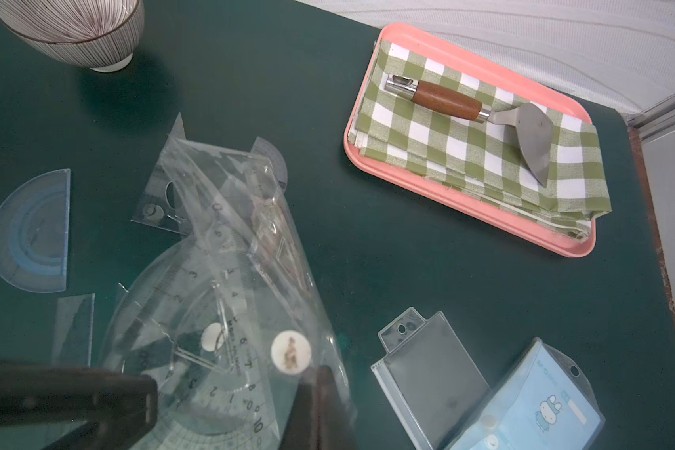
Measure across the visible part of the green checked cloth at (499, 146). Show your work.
Real size: about 30.3 cm
Opposite edges: (364, 94), (607, 189)
Size in the image = sqrt((607 - 364)^2 + (189 - 94)^2) = 261 px
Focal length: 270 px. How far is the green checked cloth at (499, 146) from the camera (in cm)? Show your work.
Depth = focal length * real size / size in the image = 270 * 30.3 / 261 = 31.3 cm
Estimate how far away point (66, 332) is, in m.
0.213
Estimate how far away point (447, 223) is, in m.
0.301
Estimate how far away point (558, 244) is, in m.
0.304
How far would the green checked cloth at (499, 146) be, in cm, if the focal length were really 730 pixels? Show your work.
Depth = focal length * real size / size in the image = 730 * 30.3 / 261 = 84.7 cm
